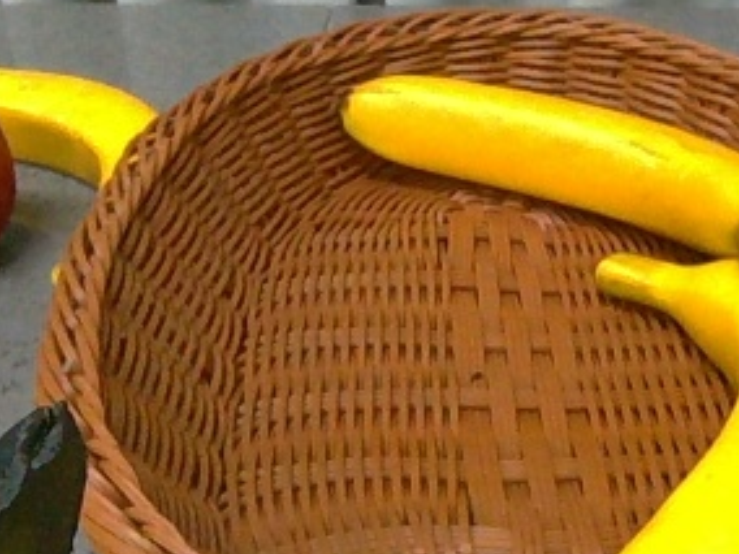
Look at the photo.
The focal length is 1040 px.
### Estimate the extra distance from the camera to the spot at pixel (461, 263) compared with the spot at pixel (126, 503).
16.3 cm.

### Find the depth of the spot at pixel (188, 344).
31.7 cm.

### Tell me the distance from the camera to the spot at pixel (225, 508).
27.9 cm.

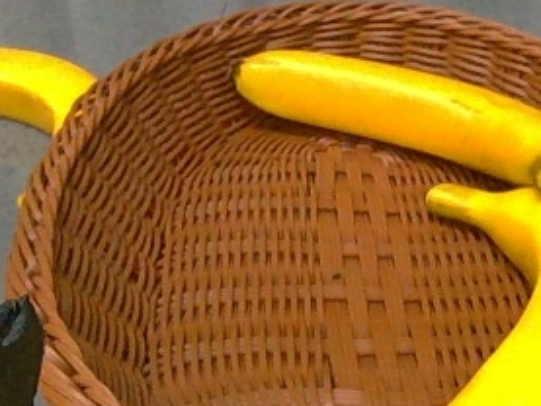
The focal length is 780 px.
### Find the depth of the spot at pixel (26, 369).
9.6 cm.

### Tell me the distance from the camera to the spot at pixel (290, 367).
28.7 cm.

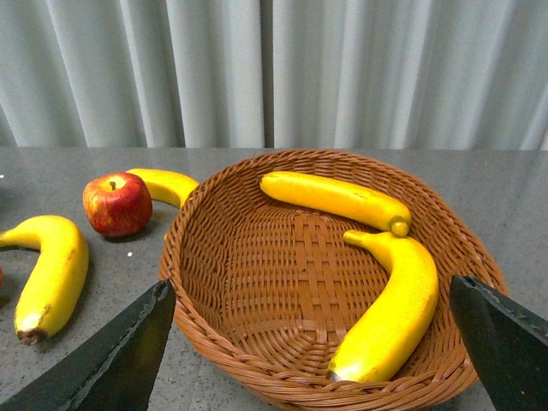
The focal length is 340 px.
### Find the depth of the spot at pixel (405, 216).
31.9 cm.

### Tell me the distance from the camera to the spot at pixel (153, 65).
59.4 cm.

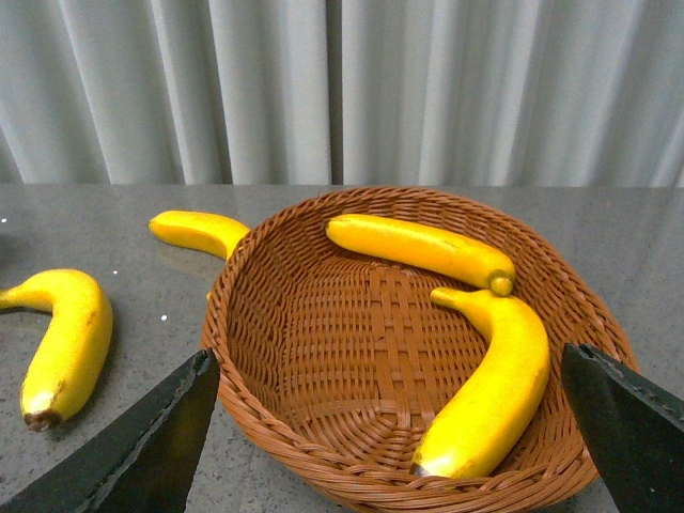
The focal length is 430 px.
### Find the depth of the spot at pixel (143, 112).
62.3 cm.

### Tell me the distance from the camera to the spot at pixel (285, 43).
56.8 cm.

